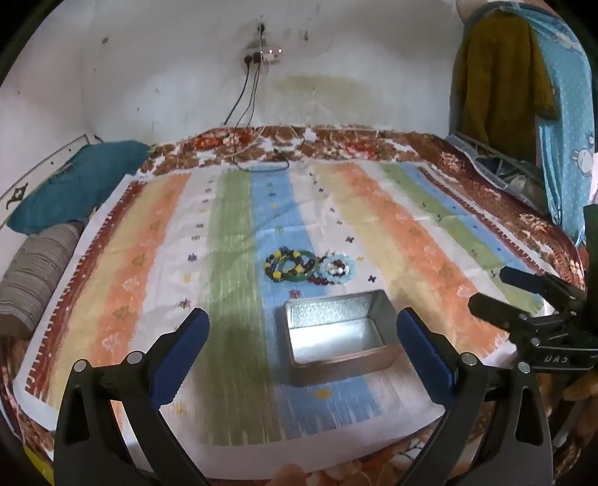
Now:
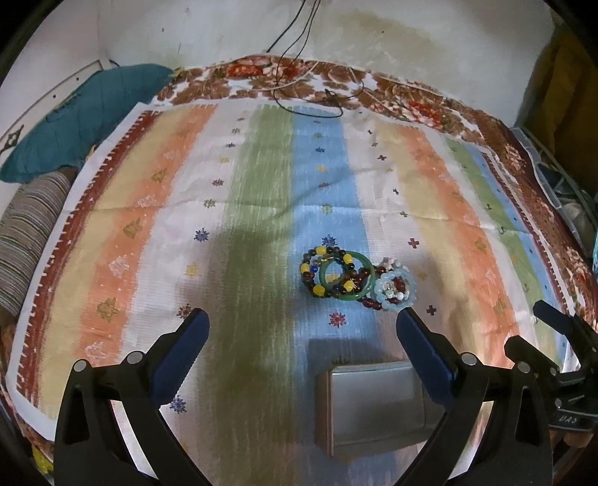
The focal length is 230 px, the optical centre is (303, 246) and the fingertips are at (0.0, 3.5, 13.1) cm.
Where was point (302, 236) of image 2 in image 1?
[263, 248]
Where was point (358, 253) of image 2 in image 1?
[305, 251]
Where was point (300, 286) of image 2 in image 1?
[264, 277]
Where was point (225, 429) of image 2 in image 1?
[217, 384]
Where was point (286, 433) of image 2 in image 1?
[266, 378]
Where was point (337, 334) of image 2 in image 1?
[296, 303]
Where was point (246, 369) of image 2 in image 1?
[230, 337]
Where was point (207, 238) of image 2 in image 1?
[197, 258]
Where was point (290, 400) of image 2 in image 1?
[266, 352]
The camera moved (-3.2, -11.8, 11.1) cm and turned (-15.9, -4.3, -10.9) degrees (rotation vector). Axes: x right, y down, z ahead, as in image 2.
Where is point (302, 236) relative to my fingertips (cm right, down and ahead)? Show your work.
Same point in image 1: (263, 248)
Lens distortion: small
With the camera's turn undone = (263, 248) rotated by (15.9, 4.3, 10.9) degrees = (286, 177)
Shift in y = 177 − 236 = -59 px
Pixels from centre = 177 − 246 = -69 px
Depth = (focal length × move down − pixels from centre × move ahead) ÷ shift = (230 × (-11.8) − (-69) × 11.1) ÷ (-59) = (-2714 − (-765.9)) ÷ (-59) = -1948.1 ÷ (-59) = 33.0 cm
Right of the camera ≈ -0.1 cm
Down from the camera ≈ -1.6 cm
From the fingertips = (right, down, depth) − fingertips = (-0.1, -1.6, 33.0) − (0.0, 3.5, 13.1) = (-0.1, -5.1, 19.9) cm
Is that point where the fingertips would close? no
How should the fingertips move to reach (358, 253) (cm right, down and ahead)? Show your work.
Same point in image 1: (305, 251)
Lens distortion: small
With the camera's turn undone = (305, 251) rotated by (15.9, 4.3, 10.9) degrees = (328, 188)
Shift in y = 188 − 253 = -65 px
Pixels from centre = 188 − 246 = -58 px
Depth = (focal length × move down − pixels from centre × move ahead) ÷ shift = (230 × (-11.8) − (-58) × 11.1) ÷ (-65) = (-2714 − (-643.8)) ÷ (-65) = -2070.2 ÷ (-65) = 31.8 cm
Right of the camera ≈ 7.8 cm
Down from the camera ≈ 0.9 cm
From the fingertips = (right, down, depth) − fingertips = (7.8, 0.9, 31.8) − (0.0, 3.5, 13.1) = (7.8, -2.6, 18.7) cm
Is that point where the fingertips would close? no
